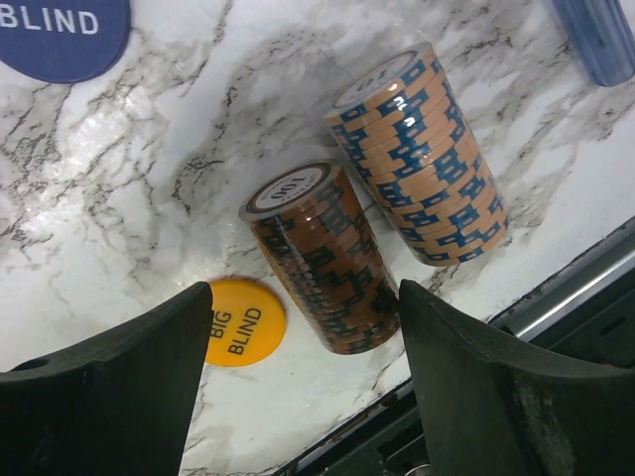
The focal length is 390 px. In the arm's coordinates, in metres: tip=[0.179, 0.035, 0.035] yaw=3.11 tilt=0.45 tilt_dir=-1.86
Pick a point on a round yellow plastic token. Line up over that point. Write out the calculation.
Round yellow plastic token: pixel (250, 322)
Where the gripper would land: (305, 291)
Gap right in the picture ≈ -0.024 m
Gap up in the picture ≈ -0.029 m
Picture right, in the arm's axes = (cos(yaw), sin(yaw)) = (cos(3.11), sin(3.11)) = (-1.000, 0.032)
Picture up, in the arm's axes = (-sin(yaw), cos(yaw)) = (-0.032, -1.000)
Move = gap right · picture right + gap up · picture up = -0.024 · (-1.000, 0.032) + (-0.029) · (-0.032, -1.000) = (0.025, 0.028) m
Goal = tip + move = (0.179, 0.035) + (0.025, 0.028) = (0.204, 0.063) m
Length of the move = √(0.025² + 0.028²) = 0.038 m
Lined up before moving (within 0.02 m)? 0.038 ≥ 0.02, so no
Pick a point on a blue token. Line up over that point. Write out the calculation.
Blue token: pixel (64, 42)
Where the gripper would land: (305, 291)
Gap right in the picture ≈ -0.072 m
Gap up in the picture ≈ 0.088 m
Picture right, in the arm's axes = (cos(yaw), sin(yaw)) = (cos(3.11), sin(3.11)) = (-1.000, 0.032)
Picture up, in the arm's axes = (-sin(yaw), cos(yaw)) = (-0.032, -1.000)
Move = gap right · picture right + gap up · picture up = -0.072 · (-1.000, 0.032) + 0.088 · (-0.032, -1.000) = (0.069, -0.090) m
Goal = tip + move = (0.179, 0.035) + (0.069, -0.090) = (0.248, -0.055) m
Length of the move = √(0.069² + (-0.090)²) = 0.113 m
Lined up before moving (within 0.02 m)? 0.113 ≥ 0.02, so no
